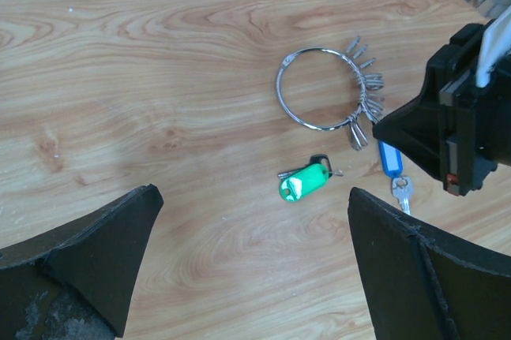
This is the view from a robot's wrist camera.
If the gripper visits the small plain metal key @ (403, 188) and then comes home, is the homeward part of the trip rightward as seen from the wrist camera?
No.

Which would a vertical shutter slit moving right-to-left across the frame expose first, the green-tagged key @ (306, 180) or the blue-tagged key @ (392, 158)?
The blue-tagged key.

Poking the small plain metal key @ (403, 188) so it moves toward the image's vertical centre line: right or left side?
Right.

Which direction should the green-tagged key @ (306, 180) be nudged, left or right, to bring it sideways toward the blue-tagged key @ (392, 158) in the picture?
Right.

